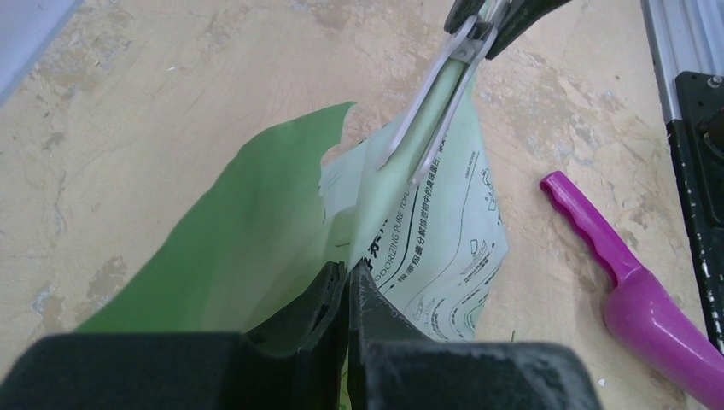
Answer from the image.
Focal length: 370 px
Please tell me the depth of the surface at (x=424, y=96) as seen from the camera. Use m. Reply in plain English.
The range from the camera to the surface at (x=424, y=96) is 0.163 m.

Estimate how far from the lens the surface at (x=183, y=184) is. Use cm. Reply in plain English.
The distance from the camera to the surface at (x=183, y=184) is 34.7 cm.

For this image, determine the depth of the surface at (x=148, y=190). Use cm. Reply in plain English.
The estimated depth of the surface at (x=148, y=190) from the camera is 34.3 cm.

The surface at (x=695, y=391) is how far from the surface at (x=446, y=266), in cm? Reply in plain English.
distance from the surface at (x=446, y=266) to the surface at (x=695, y=391) is roughly 22.6 cm

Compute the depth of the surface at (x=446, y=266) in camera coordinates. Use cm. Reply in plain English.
The range from the camera to the surface at (x=446, y=266) is 19.7 cm.

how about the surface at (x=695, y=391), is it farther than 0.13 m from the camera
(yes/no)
Yes.

